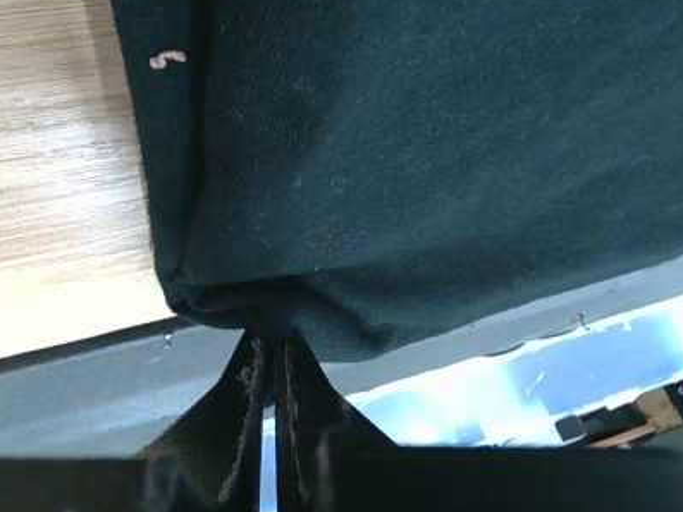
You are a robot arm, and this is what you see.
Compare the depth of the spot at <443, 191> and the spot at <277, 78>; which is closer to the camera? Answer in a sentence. The spot at <277, 78> is closer to the camera.
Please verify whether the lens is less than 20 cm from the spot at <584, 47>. Yes.
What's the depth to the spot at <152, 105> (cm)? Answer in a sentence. I'd say 9.3 cm.
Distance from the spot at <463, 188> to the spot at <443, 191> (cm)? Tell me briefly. Approximately 0.5 cm.
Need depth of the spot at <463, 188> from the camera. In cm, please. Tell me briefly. 14.0 cm, roughly.
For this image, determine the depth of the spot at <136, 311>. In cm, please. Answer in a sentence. It's 15.4 cm away.
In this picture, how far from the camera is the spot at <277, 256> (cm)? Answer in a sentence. The camera is 13.6 cm from the spot at <277, 256>.
